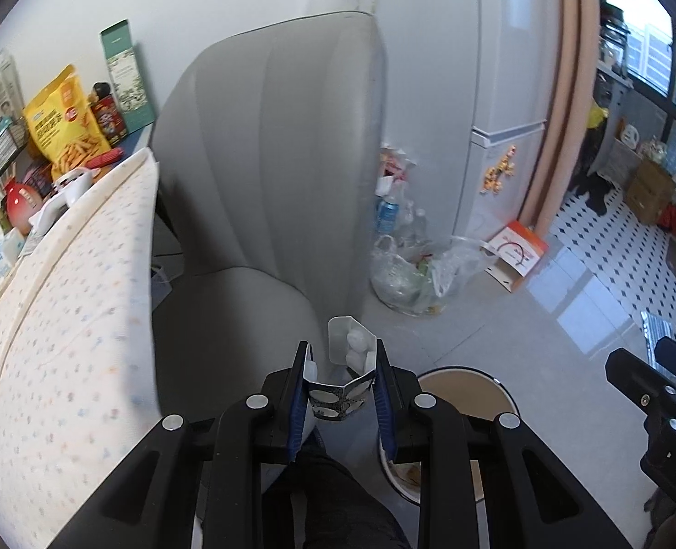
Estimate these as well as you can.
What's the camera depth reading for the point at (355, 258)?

11.4 inches.

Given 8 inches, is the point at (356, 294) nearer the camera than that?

No.

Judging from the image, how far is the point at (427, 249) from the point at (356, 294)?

24.9 inches.

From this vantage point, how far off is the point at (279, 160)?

14.7 inches.

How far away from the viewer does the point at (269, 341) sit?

18.6 inches.

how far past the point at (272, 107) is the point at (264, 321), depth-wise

6.1 inches.

